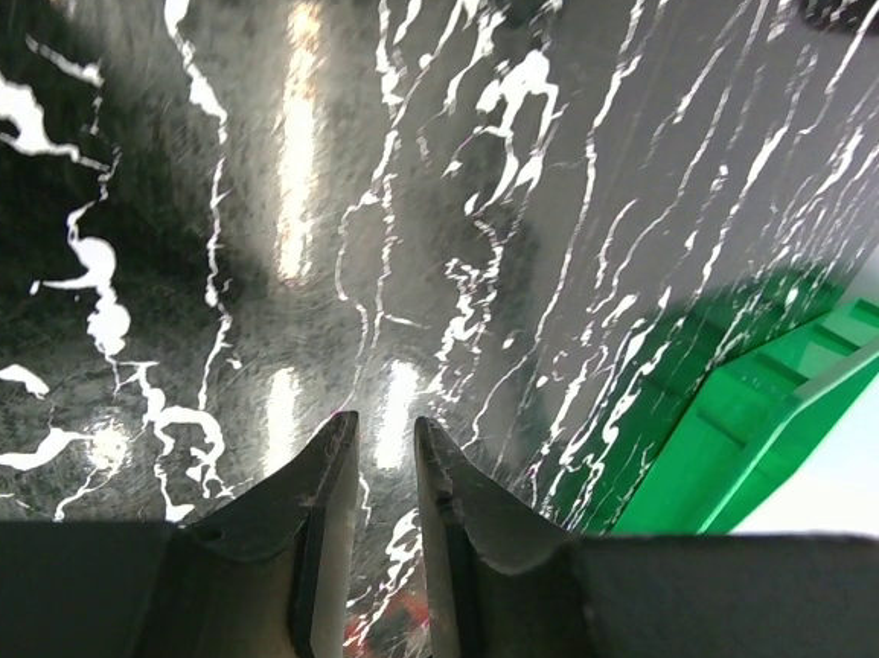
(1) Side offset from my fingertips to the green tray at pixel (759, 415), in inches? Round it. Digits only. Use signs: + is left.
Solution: -10
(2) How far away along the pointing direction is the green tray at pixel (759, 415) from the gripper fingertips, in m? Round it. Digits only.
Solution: 0.15
